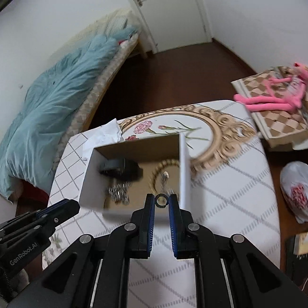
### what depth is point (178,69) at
1347 mm.

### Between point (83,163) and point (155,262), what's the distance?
309 mm.

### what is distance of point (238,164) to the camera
227 mm.

